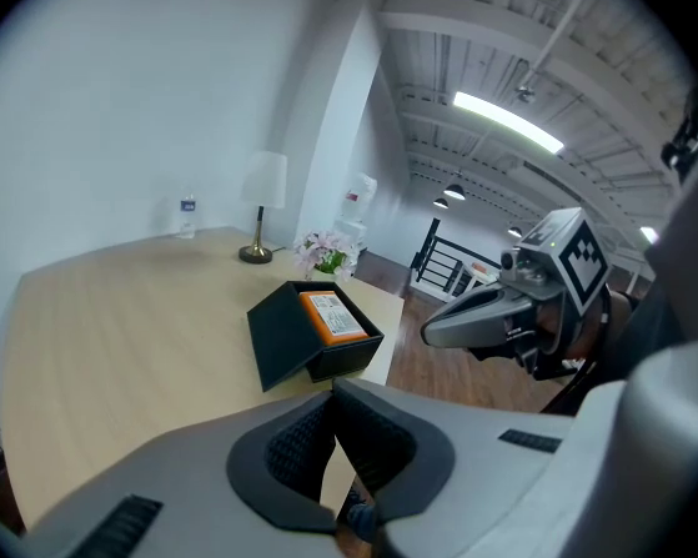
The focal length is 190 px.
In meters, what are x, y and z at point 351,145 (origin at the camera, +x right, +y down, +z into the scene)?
(0.037, -1.062, 1.336)

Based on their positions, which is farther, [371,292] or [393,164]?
[393,164]

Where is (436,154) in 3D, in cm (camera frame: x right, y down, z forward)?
(196.1, -276.2, 362.8)

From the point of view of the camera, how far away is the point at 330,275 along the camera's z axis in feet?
1.737

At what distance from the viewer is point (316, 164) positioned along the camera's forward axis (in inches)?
42.09

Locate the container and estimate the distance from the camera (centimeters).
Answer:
(349, 355), 29.7 centimeters

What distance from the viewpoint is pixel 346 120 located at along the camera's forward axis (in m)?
1.116

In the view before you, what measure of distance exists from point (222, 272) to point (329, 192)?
1102 mm

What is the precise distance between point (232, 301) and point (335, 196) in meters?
1.321

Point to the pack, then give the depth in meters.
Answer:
(334, 316), 0.348 meters

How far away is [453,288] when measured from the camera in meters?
3.031

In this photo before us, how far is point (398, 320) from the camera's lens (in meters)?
0.582

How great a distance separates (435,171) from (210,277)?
5683 mm

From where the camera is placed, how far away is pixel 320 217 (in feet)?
4.618

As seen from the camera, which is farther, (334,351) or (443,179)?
(443,179)

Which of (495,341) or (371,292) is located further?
(371,292)

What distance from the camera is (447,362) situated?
1672mm

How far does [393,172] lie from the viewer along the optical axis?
12.225 ft

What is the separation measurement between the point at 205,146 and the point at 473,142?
4076 millimetres
